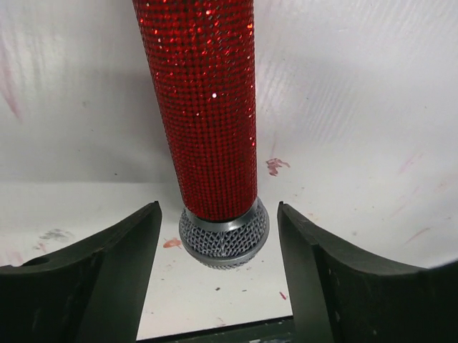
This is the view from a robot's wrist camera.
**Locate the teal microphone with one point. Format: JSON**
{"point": null}

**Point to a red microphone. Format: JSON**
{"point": [208, 107]}

